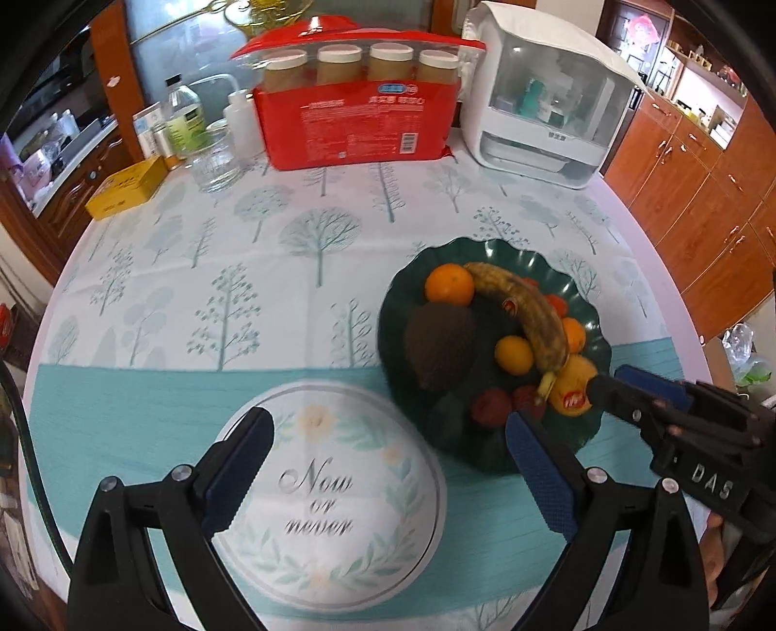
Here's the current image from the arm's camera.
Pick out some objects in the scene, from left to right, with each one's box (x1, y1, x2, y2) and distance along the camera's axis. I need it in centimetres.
- clear drinking glass: [187, 129, 242, 193], 35.4 cm
- clear plastic bottle: [224, 90, 265, 166], 35.4 cm
- red food package: [232, 16, 485, 170], 32.0 cm
- dark green scalloped plate: [377, 238, 612, 474], 22.8 cm
- brown avocado: [404, 302, 476, 392], 21.4 cm
- orange fruit: [424, 263, 475, 307], 25.8 cm
- banana: [464, 262, 569, 399], 21.9 cm
- dark red fruit: [470, 387, 513, 429], 21.5 cm
- orange fruit: [494, 335, 534, 376], 23.5 cm
- dark red fruit: [512, 385, 547, 420], 21.9 cm
- orange fruit: [545, 295, 568, 318], 26.7 cm
- orange fruit: [548, 354, 598, 417], 20.7 cm
- orange fruit: [562, 317, 586, 353], 24.2 cm

